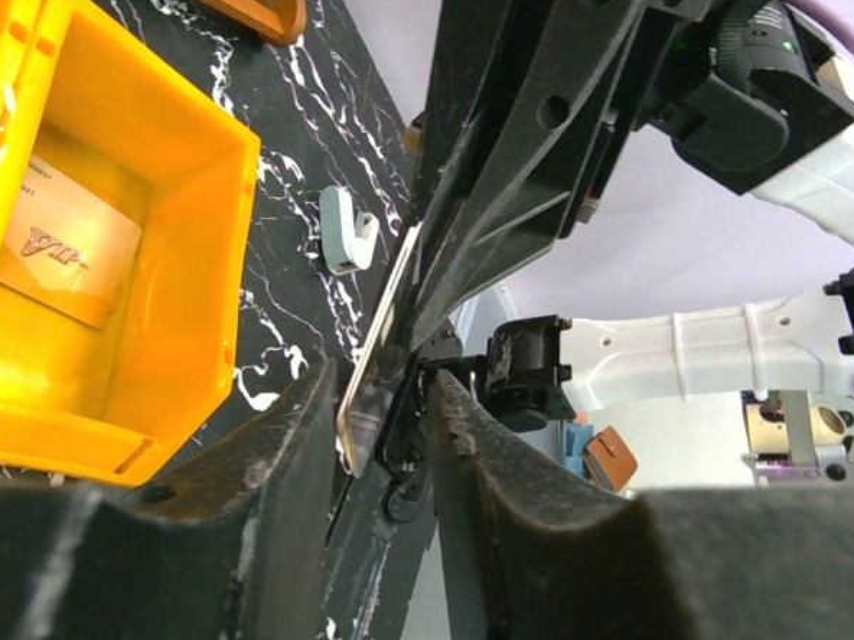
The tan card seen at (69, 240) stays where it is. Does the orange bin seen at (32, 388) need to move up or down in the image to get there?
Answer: Up
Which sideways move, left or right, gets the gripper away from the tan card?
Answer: Right
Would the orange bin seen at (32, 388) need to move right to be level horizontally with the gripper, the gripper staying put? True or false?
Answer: True
